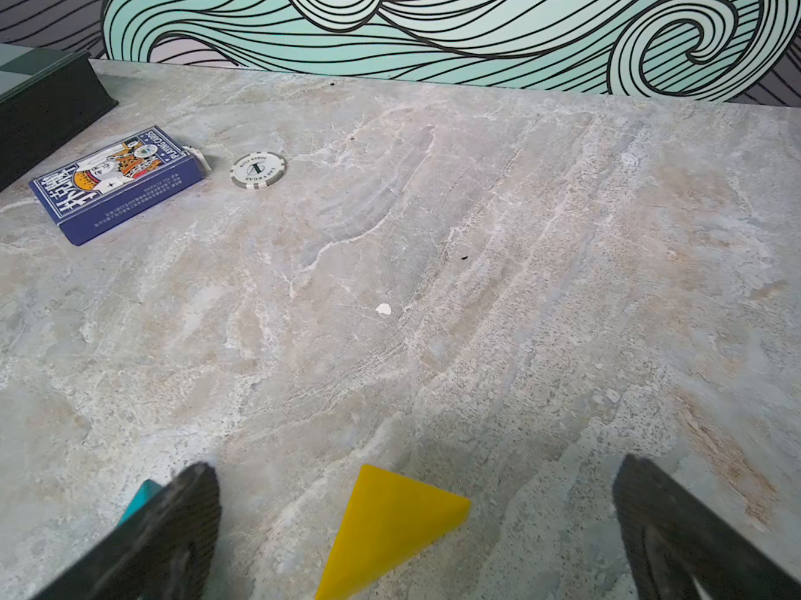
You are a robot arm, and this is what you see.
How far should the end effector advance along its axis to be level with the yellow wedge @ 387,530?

~3.0cm

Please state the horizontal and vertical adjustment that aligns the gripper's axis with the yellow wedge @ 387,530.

0.9cm to the left, 5.0cm down

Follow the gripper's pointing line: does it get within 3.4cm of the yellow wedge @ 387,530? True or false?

false

